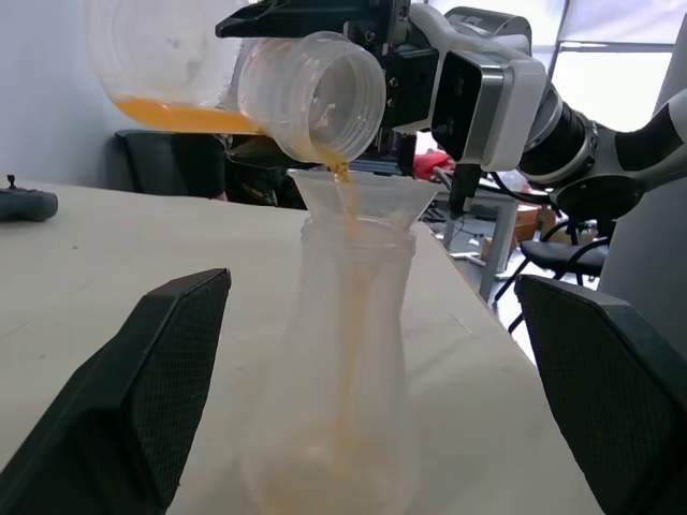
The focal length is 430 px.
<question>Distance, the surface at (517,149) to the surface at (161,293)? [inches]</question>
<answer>Roughly 6.3 in.</answer>
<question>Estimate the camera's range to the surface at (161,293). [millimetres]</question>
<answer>About 76 mm.</answer>
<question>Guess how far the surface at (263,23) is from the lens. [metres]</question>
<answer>Close to 0.152 m.</answer>
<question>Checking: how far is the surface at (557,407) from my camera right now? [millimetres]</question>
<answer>Approximately 83 mm.</answer>
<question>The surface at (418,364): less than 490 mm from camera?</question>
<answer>yes</answer>
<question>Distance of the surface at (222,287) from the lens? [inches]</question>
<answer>Maybe 3.8 in.</answer>
